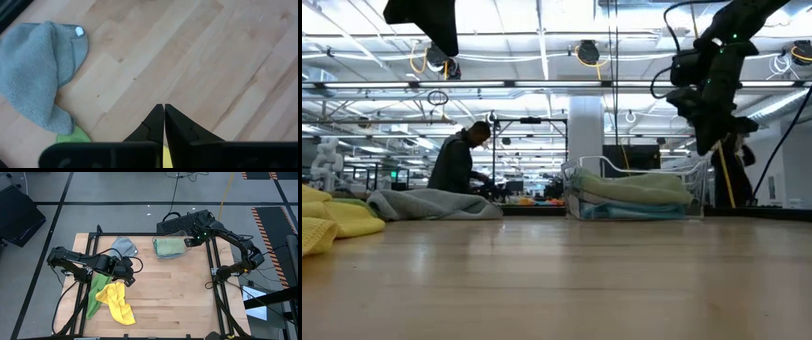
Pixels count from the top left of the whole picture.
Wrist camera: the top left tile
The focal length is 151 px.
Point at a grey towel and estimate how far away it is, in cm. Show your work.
Location: (37, 70)
Opposite edges: (43, 23), (45, 129)
Apparent size = sqrt((45 - 43)^2 + (129 - 23)^2) = 106 px
Actual size: about 21.4 cm
Distance = focal length * actual size / apparent size = 151 * 21.4 / 106 = 30.5 cm
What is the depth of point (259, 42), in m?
0.33
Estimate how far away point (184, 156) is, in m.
0.06
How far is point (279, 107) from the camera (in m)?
0.31
